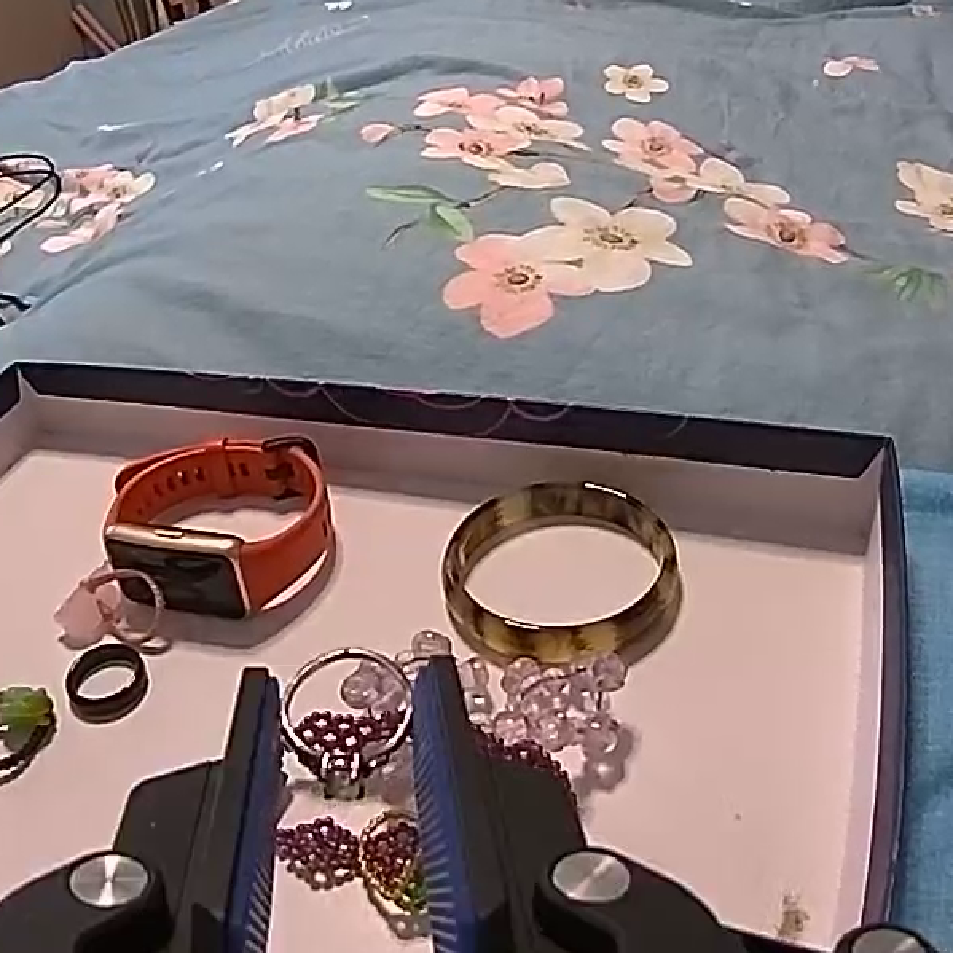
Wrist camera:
Query: If this photo were flipped horizontally, which side would the orange watch be on, left or right?
Result: right
Query: If a grasp were aimed at the exact centre of this view, on which side of the gripper would the orange watch be, left or right?
Result: left
